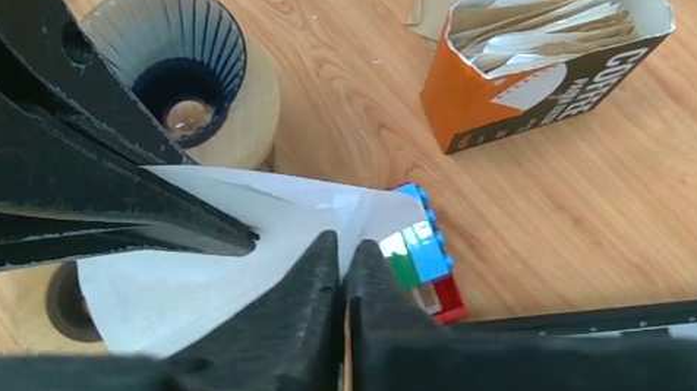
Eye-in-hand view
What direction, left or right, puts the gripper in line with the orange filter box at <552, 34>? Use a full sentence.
To grasp the orange filter box at <552, 34>, the jaws have to slide right.
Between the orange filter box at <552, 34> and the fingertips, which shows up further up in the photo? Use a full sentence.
The orange filter box at <552, 34> is further up in the photo.
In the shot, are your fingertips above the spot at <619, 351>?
Yes.
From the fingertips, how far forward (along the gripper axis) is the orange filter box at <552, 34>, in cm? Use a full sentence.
In the gripper's forward direction, the gap from the tips to the orange filter box at <552, 34> measures 23.2 cm.
